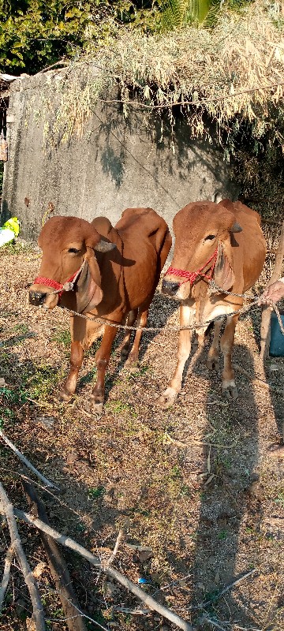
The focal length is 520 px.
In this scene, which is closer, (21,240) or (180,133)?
(180,133)

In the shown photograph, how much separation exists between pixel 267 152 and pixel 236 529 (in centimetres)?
572

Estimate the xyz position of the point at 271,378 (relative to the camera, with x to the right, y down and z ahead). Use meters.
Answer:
(1.39, 0.67, 5.61)

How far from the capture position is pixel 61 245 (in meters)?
3.56

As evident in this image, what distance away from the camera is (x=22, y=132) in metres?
8.99

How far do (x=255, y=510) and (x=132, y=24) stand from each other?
10.6 meters

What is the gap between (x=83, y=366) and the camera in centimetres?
506

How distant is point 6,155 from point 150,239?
5396 mm

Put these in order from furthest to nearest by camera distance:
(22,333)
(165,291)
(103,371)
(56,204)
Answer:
(56,204), (22,333), (103,371), (165,291)

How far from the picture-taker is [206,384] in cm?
518

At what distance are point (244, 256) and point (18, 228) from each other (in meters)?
5.34

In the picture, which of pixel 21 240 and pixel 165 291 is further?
pixel 21 240

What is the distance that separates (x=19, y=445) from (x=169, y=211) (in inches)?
192

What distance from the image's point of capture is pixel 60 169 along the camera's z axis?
787 cm

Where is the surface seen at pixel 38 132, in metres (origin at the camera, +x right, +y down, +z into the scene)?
(-1.68, -2.97, 8.48)

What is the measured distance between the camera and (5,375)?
450cm

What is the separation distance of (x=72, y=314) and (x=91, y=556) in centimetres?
221

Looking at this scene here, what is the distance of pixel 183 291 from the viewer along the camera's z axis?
12.1 ft

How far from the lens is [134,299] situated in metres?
4.69

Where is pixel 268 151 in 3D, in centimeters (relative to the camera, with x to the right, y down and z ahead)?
(182, -235, 752)

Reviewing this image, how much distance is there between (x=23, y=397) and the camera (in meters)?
4.27

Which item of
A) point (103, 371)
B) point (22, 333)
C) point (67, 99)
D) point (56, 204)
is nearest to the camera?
point (103, 371)

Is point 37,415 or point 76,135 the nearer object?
point 37,415
